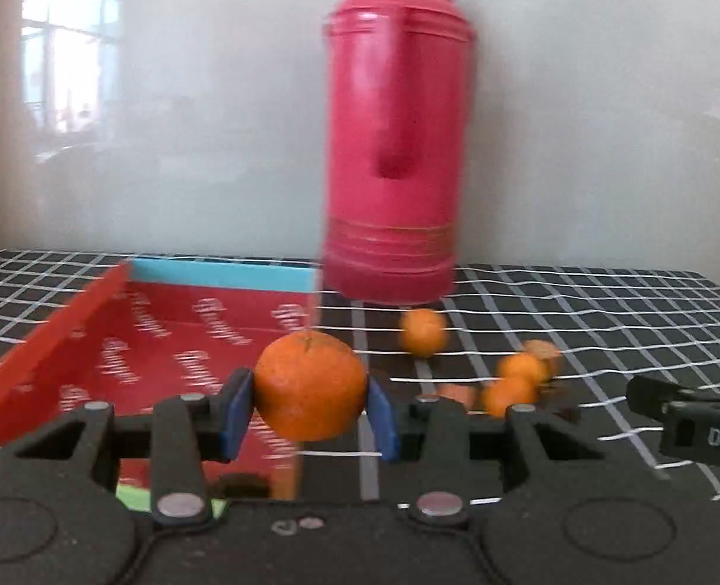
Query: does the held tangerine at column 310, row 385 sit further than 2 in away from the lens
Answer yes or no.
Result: yes
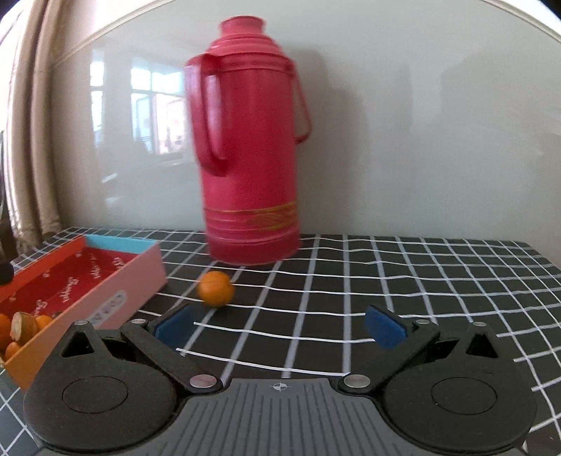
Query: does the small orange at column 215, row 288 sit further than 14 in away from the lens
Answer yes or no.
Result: no
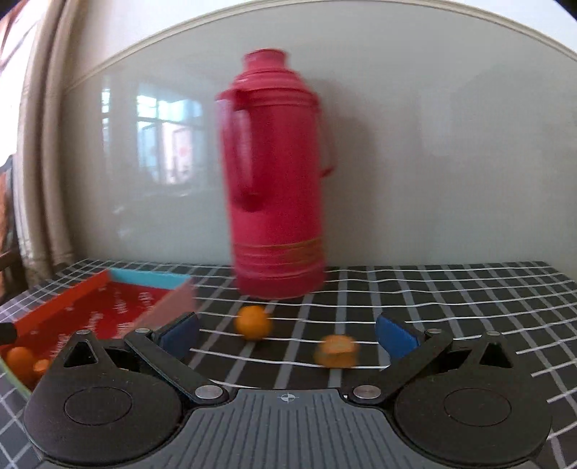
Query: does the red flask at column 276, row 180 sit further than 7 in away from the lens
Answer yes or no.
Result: yes
